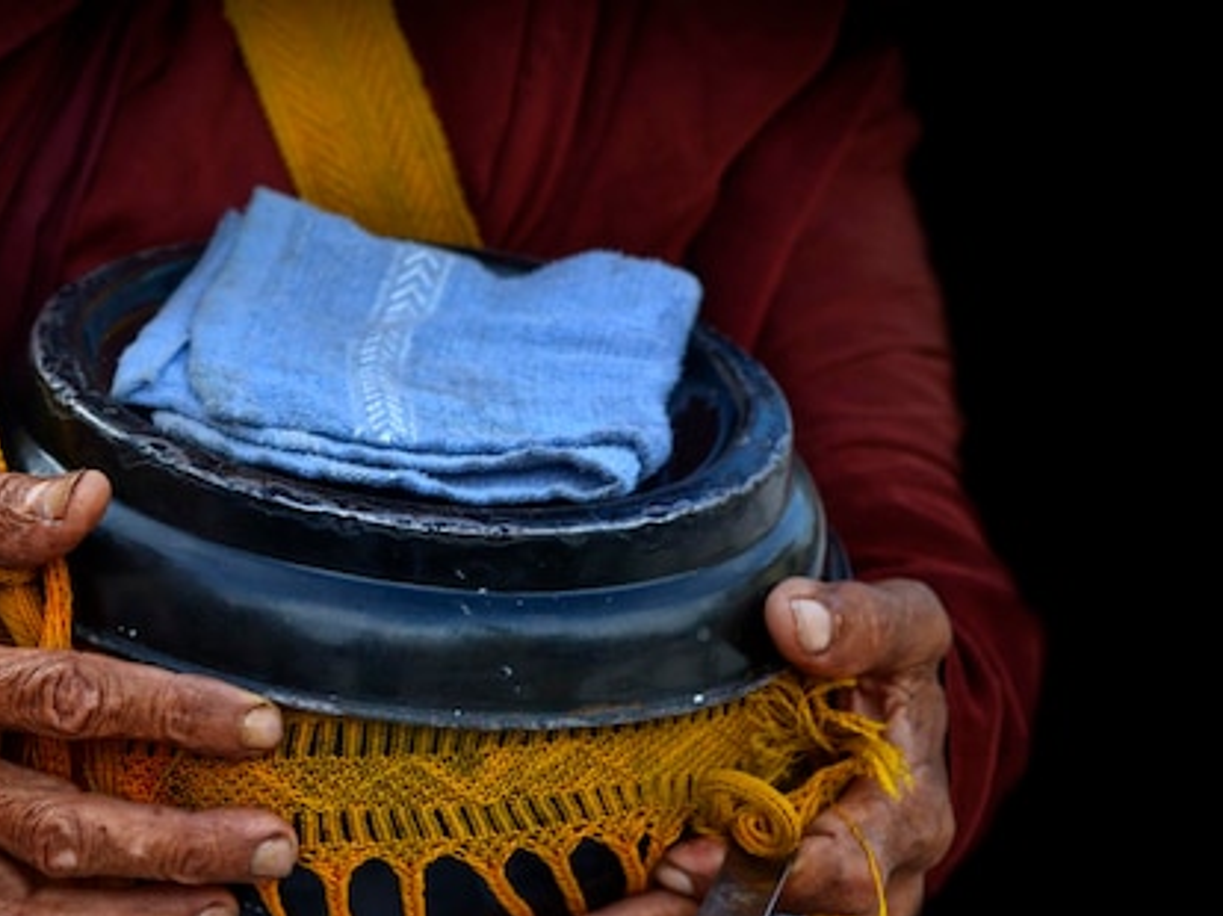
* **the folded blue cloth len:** 13.7 cm.
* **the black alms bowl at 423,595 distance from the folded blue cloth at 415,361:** 9.6 cm.
